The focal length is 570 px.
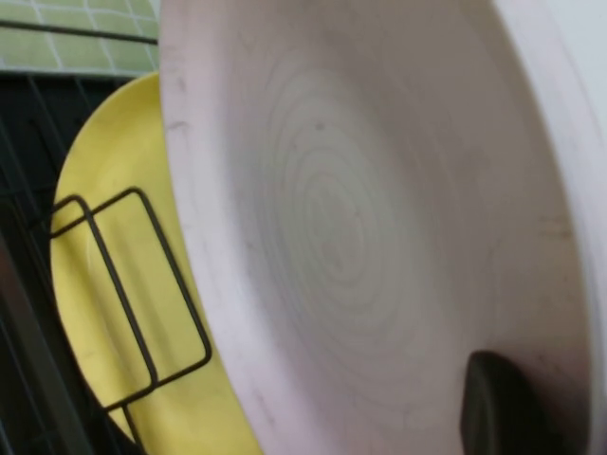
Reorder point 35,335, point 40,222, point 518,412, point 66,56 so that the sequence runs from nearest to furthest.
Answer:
point 518,412, point 35,335, point 40,222, point 66,56

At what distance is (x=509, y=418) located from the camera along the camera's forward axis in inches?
3.49

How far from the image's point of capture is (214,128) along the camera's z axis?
0.21 metres

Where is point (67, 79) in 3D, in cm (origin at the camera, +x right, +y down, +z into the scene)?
(-15.0, -10.4, 37.3)

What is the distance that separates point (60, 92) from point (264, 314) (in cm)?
22.9

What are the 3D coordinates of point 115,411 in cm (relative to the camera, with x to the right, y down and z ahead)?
(-9.6, 8.8, 29.7)

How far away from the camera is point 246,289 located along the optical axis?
0.741 ft

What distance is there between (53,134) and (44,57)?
6.2 cm

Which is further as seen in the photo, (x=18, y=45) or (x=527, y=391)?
(x=18, y=45)

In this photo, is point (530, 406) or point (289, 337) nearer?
point (530, 406)

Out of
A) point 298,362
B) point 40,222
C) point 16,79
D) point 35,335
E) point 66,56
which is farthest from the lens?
point 66,56

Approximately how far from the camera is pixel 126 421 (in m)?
0.30

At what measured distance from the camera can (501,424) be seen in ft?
0.29

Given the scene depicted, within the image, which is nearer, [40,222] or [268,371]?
[268,371]

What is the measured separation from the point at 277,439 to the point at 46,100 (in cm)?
25.8

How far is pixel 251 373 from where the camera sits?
219 millimetres

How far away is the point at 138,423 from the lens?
302mm

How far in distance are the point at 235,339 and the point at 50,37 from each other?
0.27m

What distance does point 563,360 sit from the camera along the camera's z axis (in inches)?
3.69

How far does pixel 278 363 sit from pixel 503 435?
0.14 metres

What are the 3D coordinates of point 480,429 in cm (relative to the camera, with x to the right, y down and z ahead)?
(3.1, 3.3, 10.2)

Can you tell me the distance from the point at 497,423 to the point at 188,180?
0.525 feet

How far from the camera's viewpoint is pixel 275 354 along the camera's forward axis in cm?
22.0
